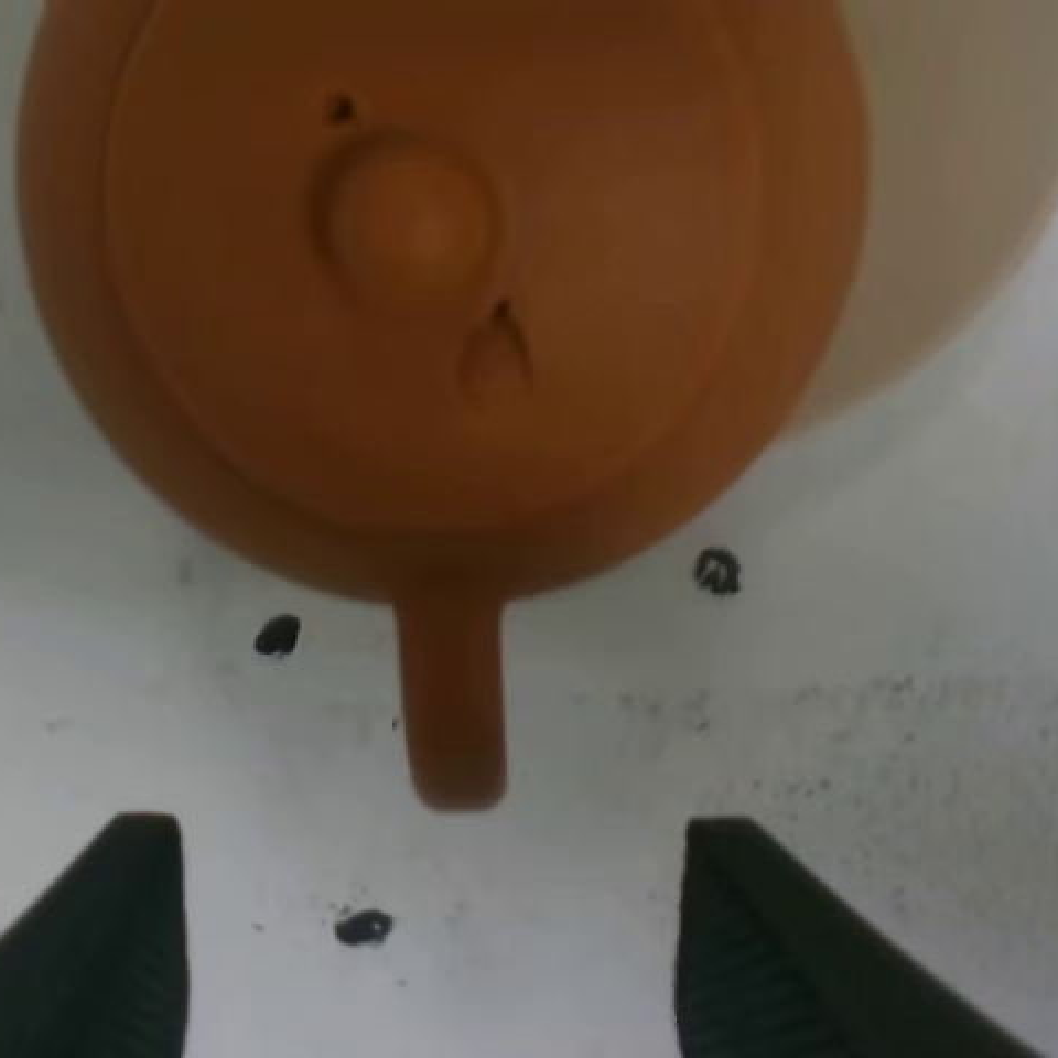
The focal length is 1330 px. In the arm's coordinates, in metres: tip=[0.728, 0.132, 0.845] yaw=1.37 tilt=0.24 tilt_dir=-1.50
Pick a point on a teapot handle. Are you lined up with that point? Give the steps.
Teapot handle: at (452, 706)
Where the gripper would land: (479, 733)
Offset right in the picture ≈ -0.003 m
Offset up in the picture ≈ 0.004 m
Picture right, in the arm's axes = (cos(yaw), sin(yaw)) = (cos(1.37), sin(1.37)) = (0.199, 0.980)
Picture up, in the arm's axes = (-sin(yaw), cos(yaw)) = (-0.980, 0.199)
Move = offset right · picture right + offset up · picture up = -0.003 · (0.199, 0.980) + 0.004 · (-0.980, 0.199) = (-0.005, -0.002) m
Goal = tip + move = (0.728, 0.132) + (-0.005, -0.002) = (0.723, 0.130) m
Distance to move = √((-0.005)² + (-0.002)²) = 0.005 m
Lined up (within 0.02 m)? 0.005 < 0.02, so yes
